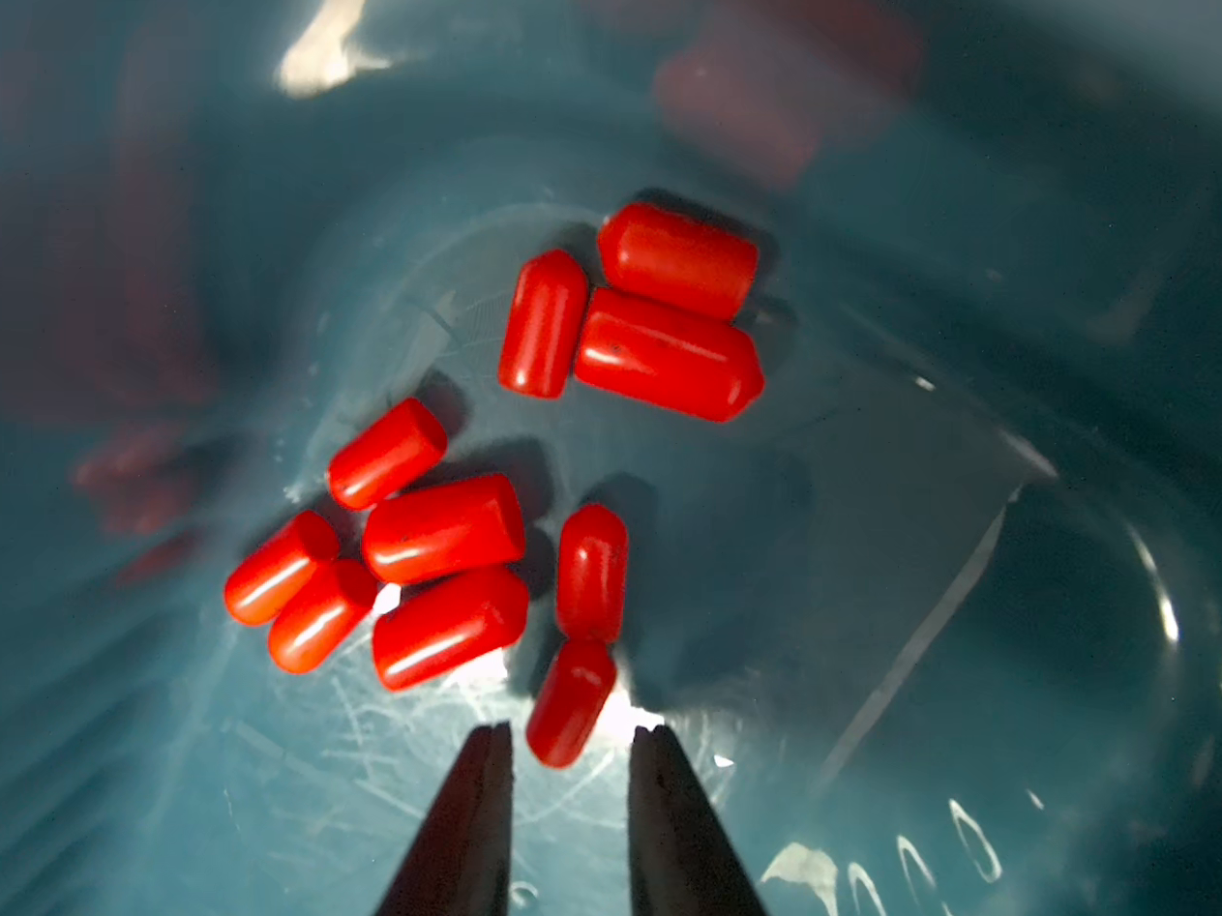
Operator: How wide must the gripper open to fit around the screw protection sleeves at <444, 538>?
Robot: That'd be about 1.2 cm.
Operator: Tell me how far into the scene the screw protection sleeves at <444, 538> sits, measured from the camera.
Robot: Roughly 9.3 cm.
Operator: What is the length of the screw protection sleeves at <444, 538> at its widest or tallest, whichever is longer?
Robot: Best guess, 2.3 cm.
